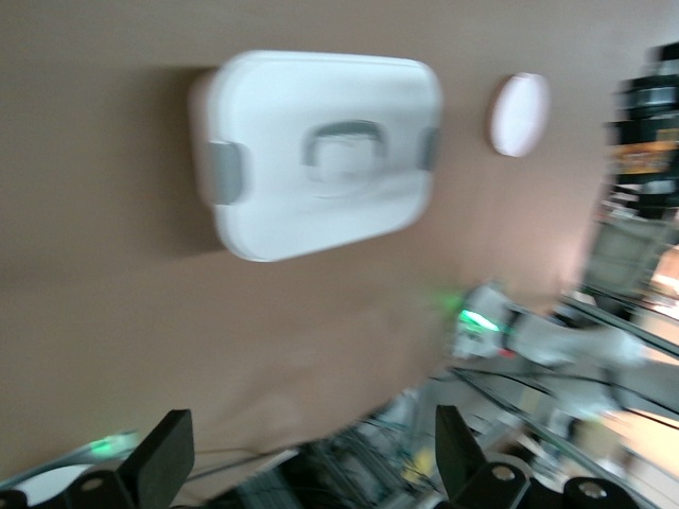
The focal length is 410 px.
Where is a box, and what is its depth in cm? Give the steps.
Position in the image: (318, 148)
Opposite edges: (318, 53), (318, 250)
Span in pixels = 250 - 53 = 197 px
True span ≈ 24.2 cm
Distance from the camera = focal length × true span / span in pixels = 410 × 24.2 / 197 = 50.4 cm
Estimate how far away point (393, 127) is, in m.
0.557
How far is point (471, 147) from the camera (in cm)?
91.6
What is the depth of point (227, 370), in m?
0.738
